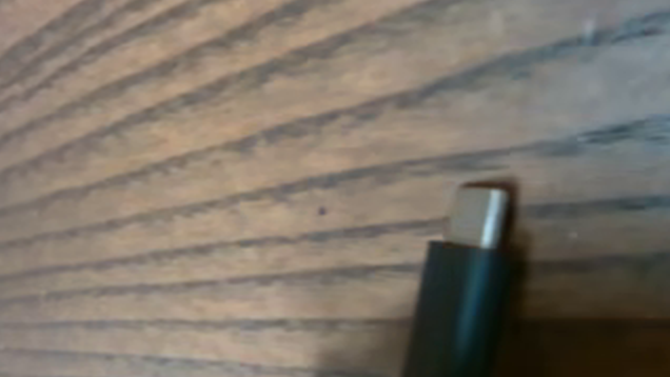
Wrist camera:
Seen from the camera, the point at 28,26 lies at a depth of 133 millimeters.
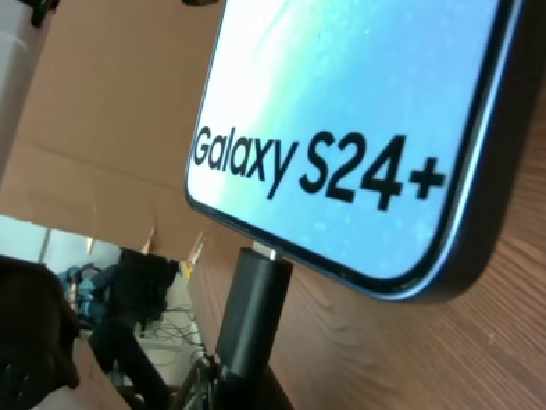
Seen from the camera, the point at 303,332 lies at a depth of 541 millimeters.
